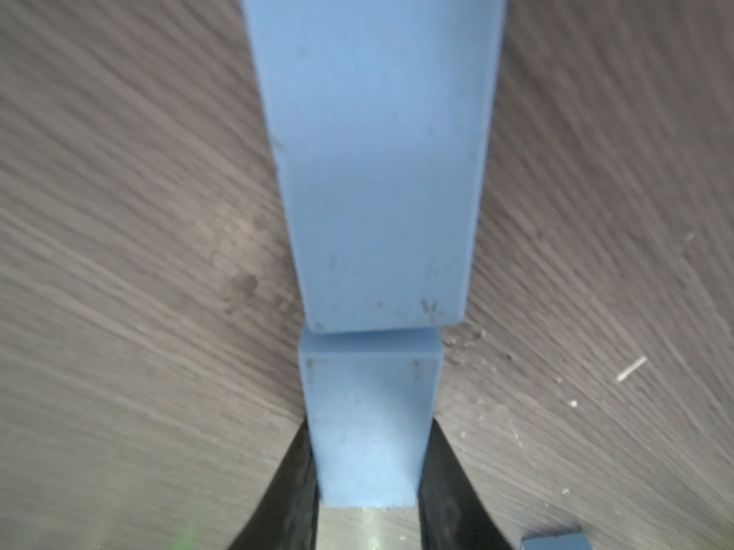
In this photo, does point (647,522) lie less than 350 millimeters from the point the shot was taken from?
yes

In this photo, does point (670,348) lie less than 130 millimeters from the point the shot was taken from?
yes

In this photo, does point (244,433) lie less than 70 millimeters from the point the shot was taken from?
no

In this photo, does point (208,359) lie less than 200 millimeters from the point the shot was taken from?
yes

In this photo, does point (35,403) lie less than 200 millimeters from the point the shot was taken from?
yes

